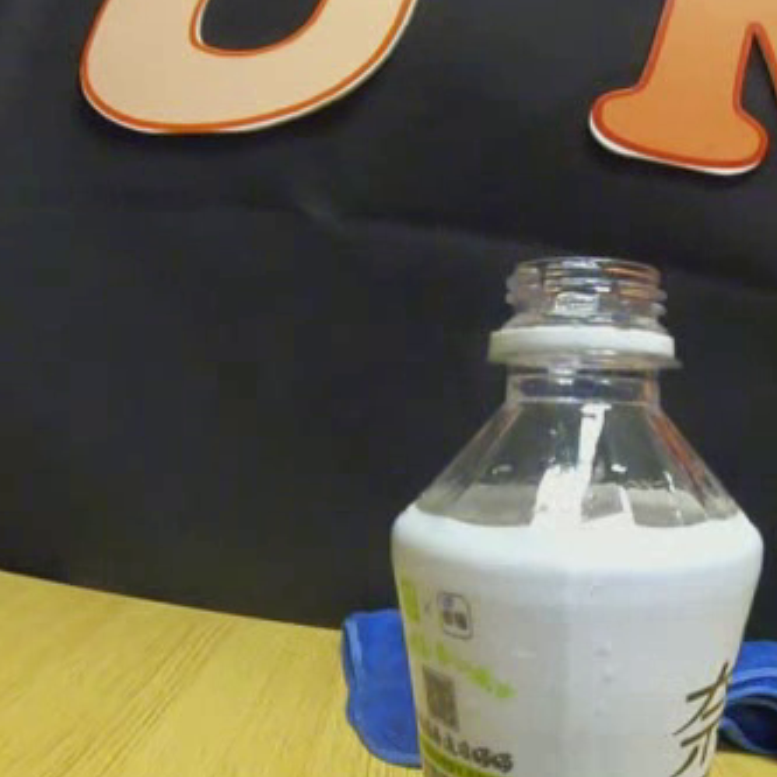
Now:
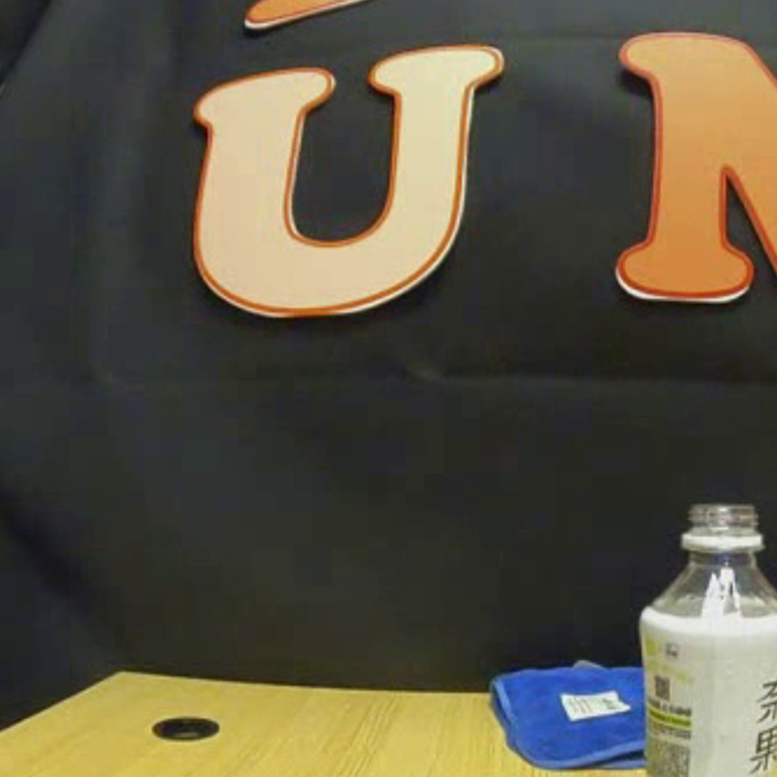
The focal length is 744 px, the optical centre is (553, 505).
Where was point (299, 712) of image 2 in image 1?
[99, 632]
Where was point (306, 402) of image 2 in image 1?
[164, 240]
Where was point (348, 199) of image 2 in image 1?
[272, 8]
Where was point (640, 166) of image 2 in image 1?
[646, 6]
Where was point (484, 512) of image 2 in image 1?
[360, 403]
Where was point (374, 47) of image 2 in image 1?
out of view
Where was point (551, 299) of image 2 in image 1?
[499, 141]
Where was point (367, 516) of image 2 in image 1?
[213, 393]
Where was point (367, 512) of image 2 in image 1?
[214, 387]
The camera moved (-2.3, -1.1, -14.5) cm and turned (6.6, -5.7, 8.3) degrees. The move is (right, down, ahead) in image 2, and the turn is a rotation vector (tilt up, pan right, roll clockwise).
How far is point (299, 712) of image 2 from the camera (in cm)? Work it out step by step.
In image 1: (99, 632)
Lens distortion: too large to triangulate
Estimated depth ≈ 54.1 cm
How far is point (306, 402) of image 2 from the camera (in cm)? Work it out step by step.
In image 1: (164, 240)
Lens distortion: too large to triangulate
Estimated depth ≈ 58.0 cm
